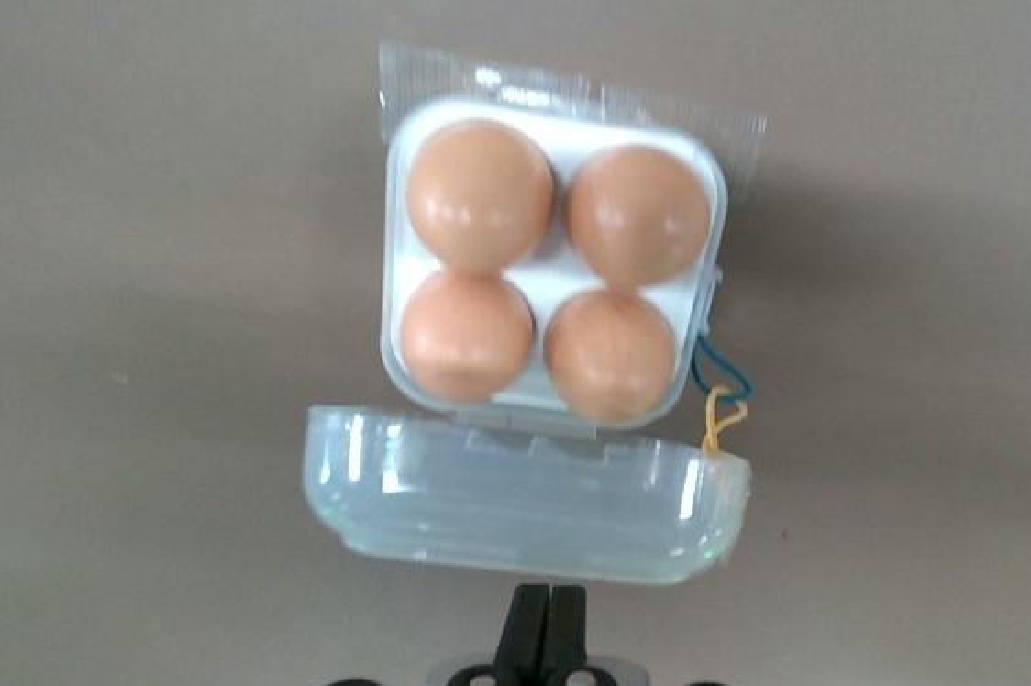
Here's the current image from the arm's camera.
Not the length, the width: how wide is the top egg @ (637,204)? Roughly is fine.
around 4 cm

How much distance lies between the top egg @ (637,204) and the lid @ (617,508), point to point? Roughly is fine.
around 10 cm

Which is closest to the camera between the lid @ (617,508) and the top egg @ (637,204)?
the top egg

